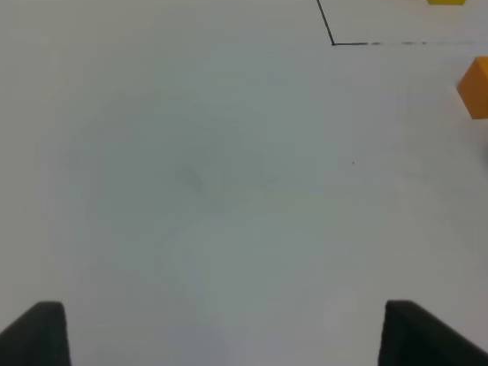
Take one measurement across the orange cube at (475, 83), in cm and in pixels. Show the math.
Actual span ≈ 5.1 cm
Opposite edges: (475, 58), (475, 118)
Span in the image = 118 − 58 = 60 px
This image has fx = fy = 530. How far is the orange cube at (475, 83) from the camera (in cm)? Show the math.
Distance = focal length × actual span ÷ span in the image = 530 × 5.1 ÷ 60 = 45.0 cm
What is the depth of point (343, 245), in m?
0.39
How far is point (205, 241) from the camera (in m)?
0.38
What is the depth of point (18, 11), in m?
0.50
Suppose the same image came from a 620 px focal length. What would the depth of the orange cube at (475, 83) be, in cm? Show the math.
Distance = focal length × actual span ÷ span in the image = 620 × 5.1 ÷ 60 = 52.7 cm
